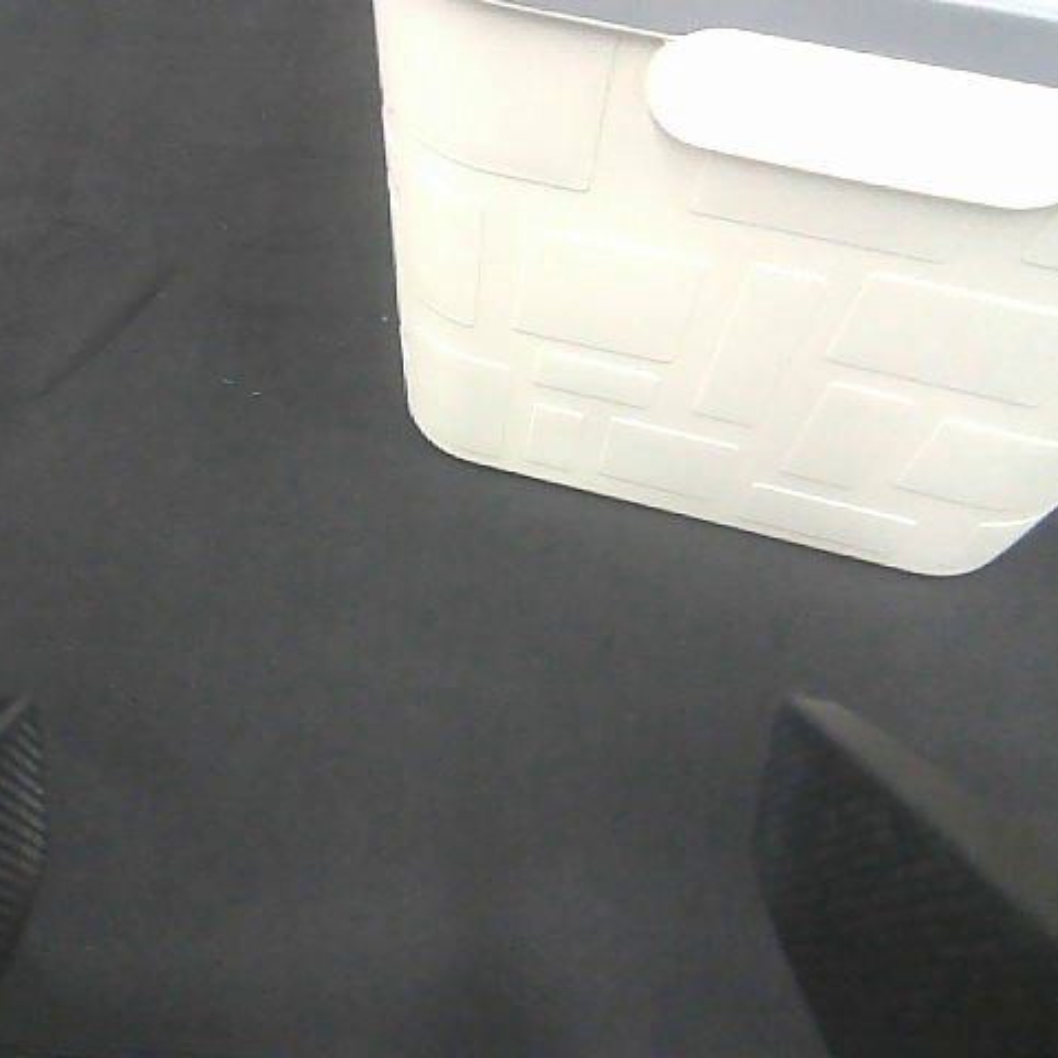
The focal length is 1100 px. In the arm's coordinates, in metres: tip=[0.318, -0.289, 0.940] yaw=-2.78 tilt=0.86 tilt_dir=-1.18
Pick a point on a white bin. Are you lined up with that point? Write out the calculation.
White bin: pixel (735, 309)
Spot straight below the gripper: (407, 964)
Offset right in the picture ≈ 0.086 m
Offset up in the picture ≈ 0.147 m
Picture right, in the arm's axes = (cos(yaw), sin(yaw)) = (cos(-2.78), sin(-2.78)) = (-0.935, -0.354)
Picture up, in the arm's axes = (-sin(yaw), cos(yaw)) = (0.354, -0.935)
Move = offset right × picture right + offset up × picture up = 0.086 × (-0.935, -0.354) + 0.147 × (0.354, -0.935) = (-0.028, -0.168) m
Target = tip + move = (0.318, -0.289) + (-0.028, -0.168) = (0.290, -0.457) m
Distance to move = √((-0.028)² + (-0.168)²) = 0.170 m
Lined up (within 0.02 m)? 0.170 ≥ 0.02, so no
